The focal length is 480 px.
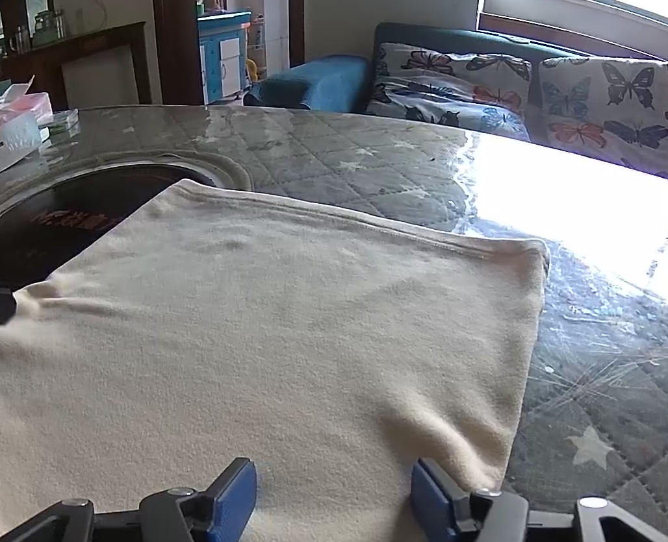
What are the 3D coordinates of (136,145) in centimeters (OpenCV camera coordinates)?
(-22.4, -15.2, 51.3)

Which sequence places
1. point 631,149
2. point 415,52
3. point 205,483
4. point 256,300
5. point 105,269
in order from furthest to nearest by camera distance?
point 415,52
point 631,149
point 105,269
point 256,300
point 205,483

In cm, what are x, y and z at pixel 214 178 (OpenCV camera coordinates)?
(-10.2, -8.2, 40.8)

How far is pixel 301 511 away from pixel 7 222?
1.286 ft

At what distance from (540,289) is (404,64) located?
1741 mm

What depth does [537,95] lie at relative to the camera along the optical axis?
66.15 inches

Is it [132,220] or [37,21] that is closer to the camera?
[132,220]

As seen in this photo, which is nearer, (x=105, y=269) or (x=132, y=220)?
(x=105, y=269)

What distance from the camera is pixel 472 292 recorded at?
0.250 meters

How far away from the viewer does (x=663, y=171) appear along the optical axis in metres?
1.507

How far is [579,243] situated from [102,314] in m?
0.317

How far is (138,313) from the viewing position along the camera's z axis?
0.237m

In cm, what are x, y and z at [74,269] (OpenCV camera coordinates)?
(-16.5, -0.7, 27.8)

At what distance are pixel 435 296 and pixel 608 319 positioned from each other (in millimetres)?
106

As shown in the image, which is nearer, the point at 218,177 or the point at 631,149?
the point at 218,177

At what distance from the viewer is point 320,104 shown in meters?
1.460

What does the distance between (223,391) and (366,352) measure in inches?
2.55

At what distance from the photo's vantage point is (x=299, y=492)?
0.148 metres

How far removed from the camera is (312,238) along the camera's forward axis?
29.8 centimetres

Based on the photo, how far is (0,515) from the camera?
130mm

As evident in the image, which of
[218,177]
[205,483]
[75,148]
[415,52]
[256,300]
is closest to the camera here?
[205,483]

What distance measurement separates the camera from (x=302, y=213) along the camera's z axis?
0.327m

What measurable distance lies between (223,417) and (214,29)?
3.275 m
